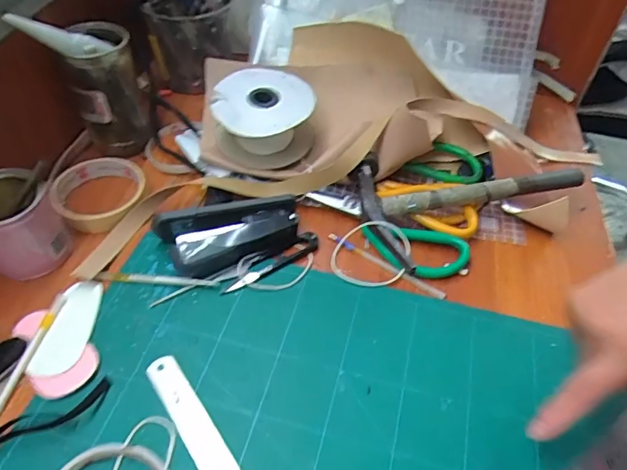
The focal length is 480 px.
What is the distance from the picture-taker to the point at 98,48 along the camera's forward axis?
0.46m

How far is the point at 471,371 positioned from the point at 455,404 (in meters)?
0.03

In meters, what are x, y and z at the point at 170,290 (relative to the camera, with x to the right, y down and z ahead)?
(-0.123, 0.048, 0.413)

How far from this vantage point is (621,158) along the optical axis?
5.259ft

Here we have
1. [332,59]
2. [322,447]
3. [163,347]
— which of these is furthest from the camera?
[332,59]

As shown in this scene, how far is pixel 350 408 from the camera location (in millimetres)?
352

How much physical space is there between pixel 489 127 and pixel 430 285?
206 millimetres

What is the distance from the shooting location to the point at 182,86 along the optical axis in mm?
621

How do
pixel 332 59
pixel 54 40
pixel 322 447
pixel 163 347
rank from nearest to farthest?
pixel 322 447
pixel 163 347
pixel 54 40
pixel 332 59

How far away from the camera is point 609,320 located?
320 mm

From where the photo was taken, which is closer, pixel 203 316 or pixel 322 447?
pixel 322 447

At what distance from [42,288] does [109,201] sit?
115mm

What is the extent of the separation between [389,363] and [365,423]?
2.08 inches

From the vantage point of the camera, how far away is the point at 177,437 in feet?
1.09

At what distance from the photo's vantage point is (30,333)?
38.3 centimetres

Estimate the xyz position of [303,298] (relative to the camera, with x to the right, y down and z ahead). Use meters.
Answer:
(-0.009, 0.055, 0.412)

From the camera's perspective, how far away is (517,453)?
1.082 feet

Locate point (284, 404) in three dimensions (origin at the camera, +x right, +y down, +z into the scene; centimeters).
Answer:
(-2.1, 12.6, 35.3)

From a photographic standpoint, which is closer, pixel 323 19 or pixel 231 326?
pixel 231 326

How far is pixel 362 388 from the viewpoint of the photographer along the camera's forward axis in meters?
0.36

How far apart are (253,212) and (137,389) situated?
0.18 meters

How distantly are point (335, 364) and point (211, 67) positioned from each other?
1.176 ft

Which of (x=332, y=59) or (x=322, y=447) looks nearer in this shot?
(x=322, y=447)
